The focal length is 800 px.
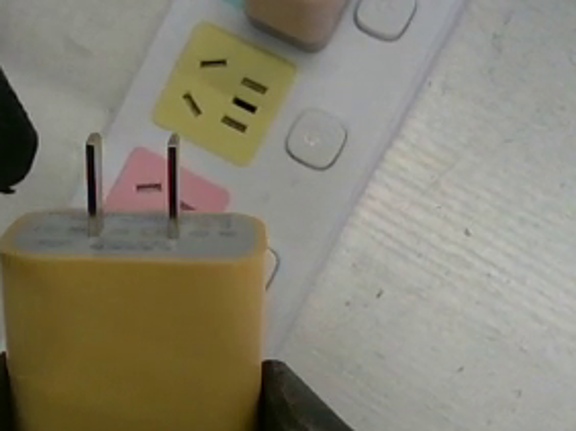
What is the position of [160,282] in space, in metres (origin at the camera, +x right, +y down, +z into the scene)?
(-0.019, 0.010, 0.116)

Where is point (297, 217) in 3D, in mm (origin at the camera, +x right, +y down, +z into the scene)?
(2, 1, 239)

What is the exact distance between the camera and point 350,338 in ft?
0.868

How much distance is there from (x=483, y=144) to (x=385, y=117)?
0.044 meters

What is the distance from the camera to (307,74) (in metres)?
0.242

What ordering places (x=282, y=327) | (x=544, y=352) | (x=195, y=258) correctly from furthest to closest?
(x=544, y=352)
(x=282, y=327)
(x=195, y=258)

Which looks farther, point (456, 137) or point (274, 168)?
point (456, 137)

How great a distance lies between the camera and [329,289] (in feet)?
0.874

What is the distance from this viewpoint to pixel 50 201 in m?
0.273

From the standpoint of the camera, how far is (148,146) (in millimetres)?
243

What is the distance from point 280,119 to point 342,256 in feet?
0.173

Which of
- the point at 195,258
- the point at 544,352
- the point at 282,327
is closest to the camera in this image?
the point at 195,258

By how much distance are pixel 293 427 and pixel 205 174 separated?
0.467 feet

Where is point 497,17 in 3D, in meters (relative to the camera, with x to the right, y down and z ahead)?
(0.065, -0.062, 0.272)

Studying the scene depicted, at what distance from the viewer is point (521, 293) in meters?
0.264

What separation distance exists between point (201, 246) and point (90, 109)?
168mm

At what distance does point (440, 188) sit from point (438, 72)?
3.7 centimetres

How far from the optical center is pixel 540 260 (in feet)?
0.867

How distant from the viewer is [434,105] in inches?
10.63

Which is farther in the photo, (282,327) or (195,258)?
(282,327)

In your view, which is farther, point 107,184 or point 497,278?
point 497,278

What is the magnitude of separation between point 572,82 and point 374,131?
7.2cm

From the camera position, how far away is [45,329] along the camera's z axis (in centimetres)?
11.7
